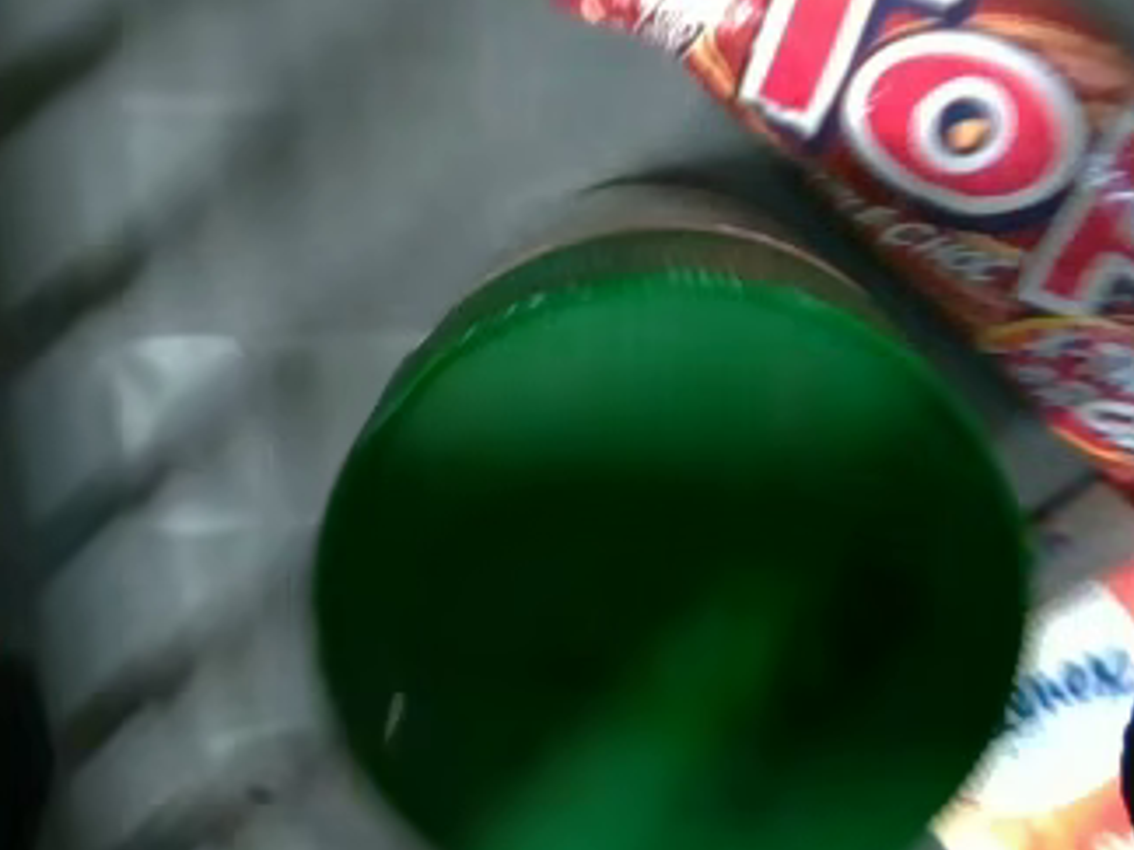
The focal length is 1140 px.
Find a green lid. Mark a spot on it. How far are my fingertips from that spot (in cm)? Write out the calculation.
Where the fingertips would meet: pixel (566, 717), depth: about 9.5 cm
Green lid: pixel (677, 561), depth: about 9.7 cm
Forward = object depth - fingertip depth = 9.7 - 9.5 = 0.2 cm
Right of the fingertips: about 0.9 cm
Down from the fingertips: about -1.3 cm
Distance = sqrt(forward^2 + right^2 + down^2) = sqrt(0.2^2 + 0.9^2 + (-1.3)^2) = 1.6 cm
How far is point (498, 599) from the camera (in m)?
0.098
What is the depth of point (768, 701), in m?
0.099
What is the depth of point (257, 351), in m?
0.183
